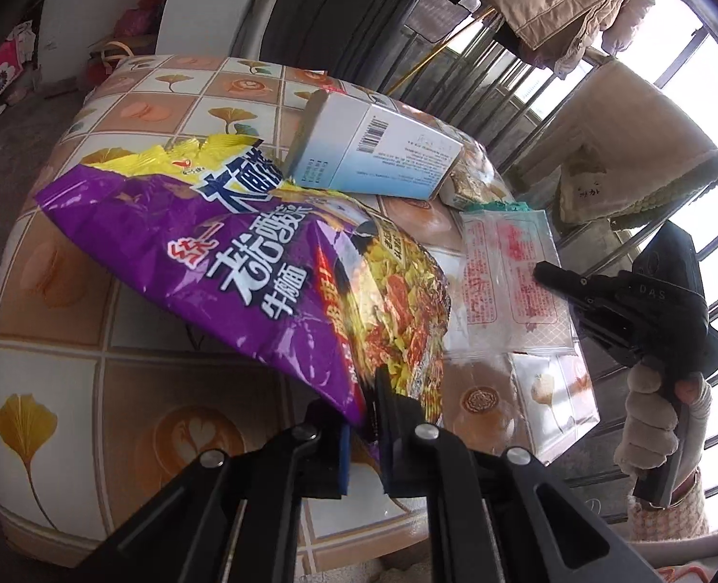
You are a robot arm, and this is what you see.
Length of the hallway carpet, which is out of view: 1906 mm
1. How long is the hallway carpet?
1906 mm
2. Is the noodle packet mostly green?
No, it's mostly purple.
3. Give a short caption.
A gripper picks up a noodle packet from a patterned table.
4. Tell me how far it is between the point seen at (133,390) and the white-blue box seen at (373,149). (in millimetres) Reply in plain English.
A straight line from the point seen at (133,390) to the white-blue box seen at (373,149) would be 227 millimeters long.
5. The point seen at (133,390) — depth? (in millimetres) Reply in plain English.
The camera's distance to the point seen at (133,390) comes out to 108 millimeters.
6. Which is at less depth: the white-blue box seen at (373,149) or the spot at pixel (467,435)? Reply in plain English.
Looking at the white-blue box seen at (373,149) and the spot at pixel (467,435), what sits nearer the lens is the spot at pixel (467,435).
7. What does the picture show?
A black gripper holds a purple instant noodle packet over a table with a tile-patterned cover, with a box and a clear plastic packet nearby and a gloved hand holding another black gripper at the right.
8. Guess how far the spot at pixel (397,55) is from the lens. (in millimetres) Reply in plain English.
In this image, the depth of the spot at pixel (397,55) is roughly 1307 millimeters.
